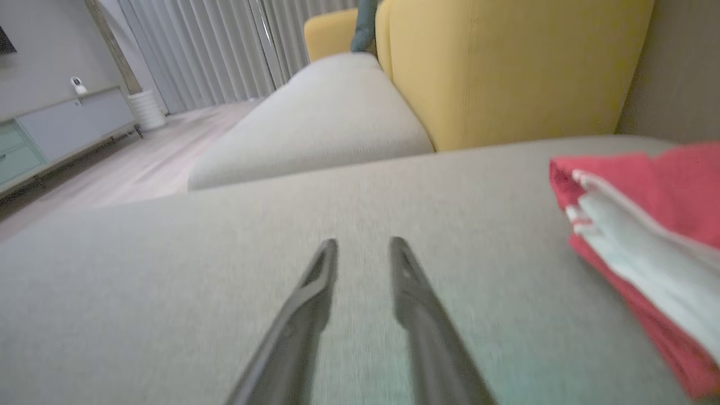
For this image, determine the depth of the yellow armchair at 506,68. No need to be exact.
Answer: 17 inches
does the surface at 389,59 sit closer to the lens than the surface at 443,234 does
Answer: No
I'd like the distance from the camera to the surface at 103,283. No need to be exact.
Answer: 10 inches
What's the camera's distance to the surface at 455,112? No need to be exact.
Answer: 20 inches
I'm trying to figure out if the surface at 179,76 or the surface at 652,280 is closer to the camera. Which?
Answer: The surface at 652,280
